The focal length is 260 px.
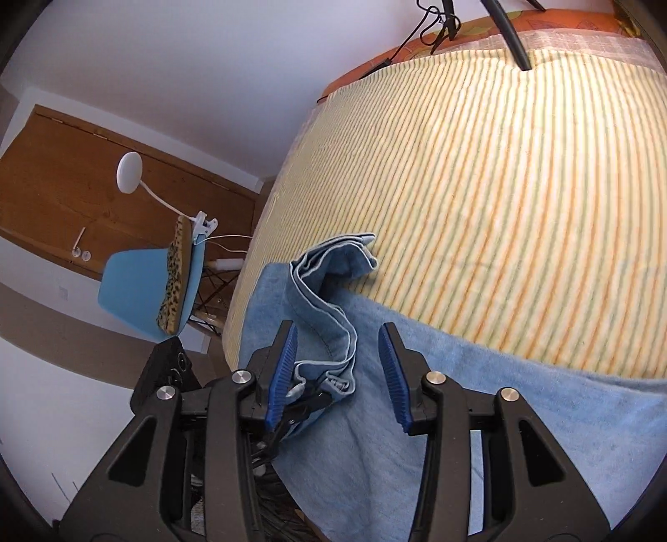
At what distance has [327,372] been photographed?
0.184m

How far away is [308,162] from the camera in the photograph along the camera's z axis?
15.22 inches

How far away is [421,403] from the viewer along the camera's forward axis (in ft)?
0.229

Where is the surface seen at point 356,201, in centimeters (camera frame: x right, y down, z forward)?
(2.3, -6.4, 26.1)

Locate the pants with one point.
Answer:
(580,417)

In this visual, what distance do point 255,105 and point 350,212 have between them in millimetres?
607

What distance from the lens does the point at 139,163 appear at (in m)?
0.452

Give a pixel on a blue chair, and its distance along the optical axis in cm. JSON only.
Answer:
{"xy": [146, 288], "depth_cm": 82.0}

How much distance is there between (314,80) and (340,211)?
0.405 m

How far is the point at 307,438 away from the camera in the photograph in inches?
8.19

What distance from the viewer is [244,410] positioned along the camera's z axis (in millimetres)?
66

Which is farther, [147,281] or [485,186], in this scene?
[147,281]

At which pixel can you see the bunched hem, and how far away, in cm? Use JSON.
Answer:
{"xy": [334, 275], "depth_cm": 23.7}

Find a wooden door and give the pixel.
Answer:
(63, 188)

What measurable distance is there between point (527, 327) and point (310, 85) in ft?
1.990

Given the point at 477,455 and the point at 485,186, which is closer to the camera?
the point at 477,455

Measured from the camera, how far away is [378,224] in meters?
0.228

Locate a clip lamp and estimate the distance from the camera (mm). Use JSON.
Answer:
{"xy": [129, 173], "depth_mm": 427}

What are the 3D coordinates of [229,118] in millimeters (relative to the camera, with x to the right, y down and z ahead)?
(-367, -511, 748)

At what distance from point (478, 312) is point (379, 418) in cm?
10.3

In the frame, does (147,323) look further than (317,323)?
Yes

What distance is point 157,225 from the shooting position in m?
1.110
